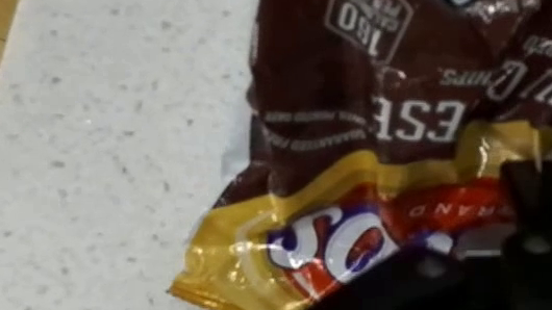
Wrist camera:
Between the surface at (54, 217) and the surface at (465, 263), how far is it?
6.1 in.
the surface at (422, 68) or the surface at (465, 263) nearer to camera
The surface at (465, 263).
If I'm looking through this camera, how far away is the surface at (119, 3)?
8.2 in.
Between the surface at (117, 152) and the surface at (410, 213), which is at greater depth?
The surface at (117, 152).
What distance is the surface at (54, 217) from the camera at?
9.6 in.
